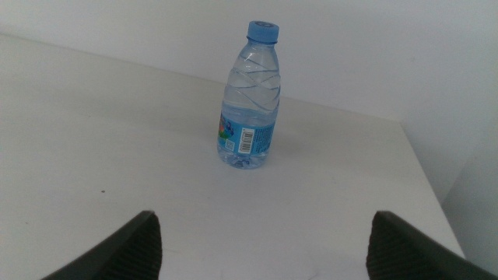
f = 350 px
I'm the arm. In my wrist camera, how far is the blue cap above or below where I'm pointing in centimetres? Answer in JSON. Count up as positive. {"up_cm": 5.5}
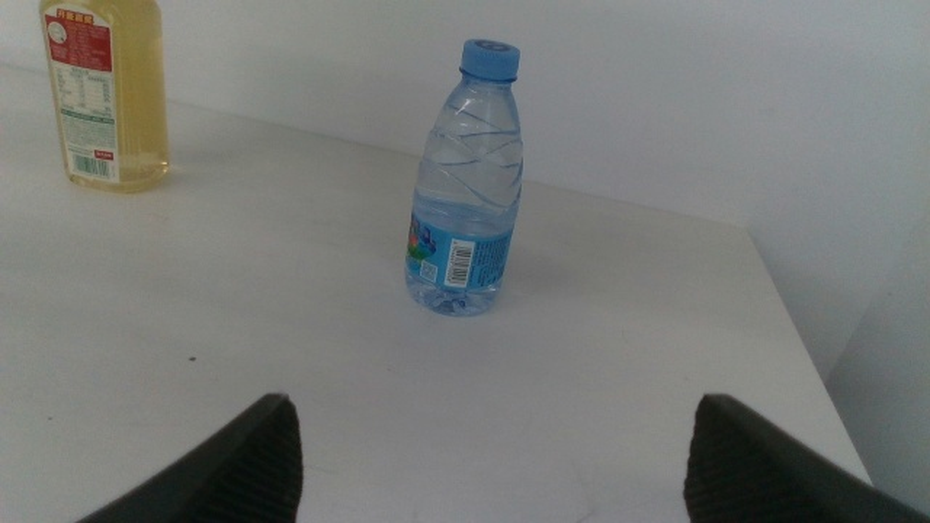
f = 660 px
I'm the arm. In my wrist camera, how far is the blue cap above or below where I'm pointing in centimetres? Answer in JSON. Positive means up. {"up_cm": 5.5}
